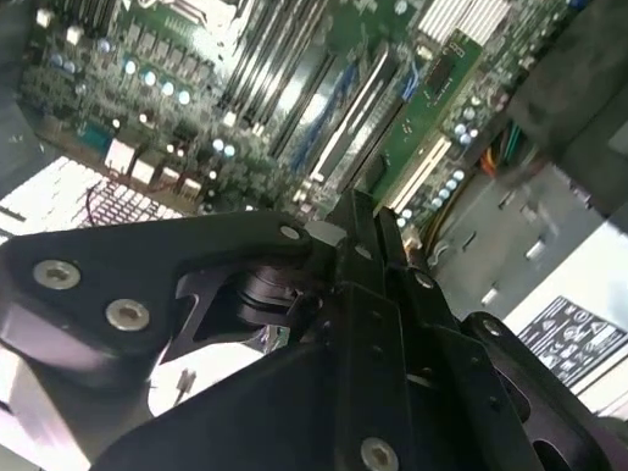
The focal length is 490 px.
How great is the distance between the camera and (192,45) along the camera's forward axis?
33.9cm

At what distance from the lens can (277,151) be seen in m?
0.368

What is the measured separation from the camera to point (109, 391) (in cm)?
7.2

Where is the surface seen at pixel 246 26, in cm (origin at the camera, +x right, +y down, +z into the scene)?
(-4.5, -14.0, 32.8)

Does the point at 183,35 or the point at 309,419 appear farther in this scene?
the point at 183,35

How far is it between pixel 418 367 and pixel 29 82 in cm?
37.6

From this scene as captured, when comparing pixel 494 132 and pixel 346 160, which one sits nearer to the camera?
pixel 494 132

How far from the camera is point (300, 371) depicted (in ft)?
0.272

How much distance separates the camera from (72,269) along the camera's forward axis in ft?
0.255

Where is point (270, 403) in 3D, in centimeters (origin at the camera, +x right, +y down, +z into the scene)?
(-0.7, 2.6, 7.5)

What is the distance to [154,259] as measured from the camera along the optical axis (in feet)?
0.288

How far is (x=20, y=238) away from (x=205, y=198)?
0.315 metres

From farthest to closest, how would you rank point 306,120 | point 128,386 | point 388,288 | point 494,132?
point 306,120 > point 494,132 > point 388,288 > point 128,386

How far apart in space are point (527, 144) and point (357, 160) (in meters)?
0.121

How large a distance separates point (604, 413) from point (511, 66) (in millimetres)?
412

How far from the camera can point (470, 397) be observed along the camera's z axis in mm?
83

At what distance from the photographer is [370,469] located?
62 mm

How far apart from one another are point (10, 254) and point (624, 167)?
240mm

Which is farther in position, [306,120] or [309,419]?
[306,120]

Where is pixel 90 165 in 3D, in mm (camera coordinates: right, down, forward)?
(-161, -51, 356)

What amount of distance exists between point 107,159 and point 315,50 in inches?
6.61

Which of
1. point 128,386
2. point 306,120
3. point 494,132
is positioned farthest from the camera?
point 306,120

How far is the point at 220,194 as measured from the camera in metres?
0.395
